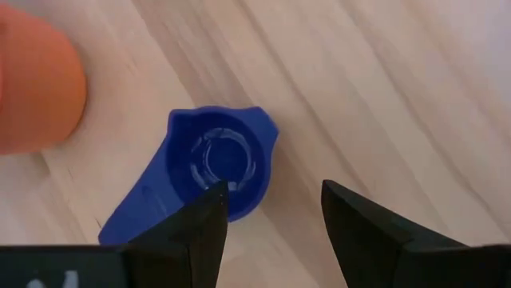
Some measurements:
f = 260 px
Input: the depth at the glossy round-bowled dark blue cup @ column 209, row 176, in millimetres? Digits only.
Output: 140
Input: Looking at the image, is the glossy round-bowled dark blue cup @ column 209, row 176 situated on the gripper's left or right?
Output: left
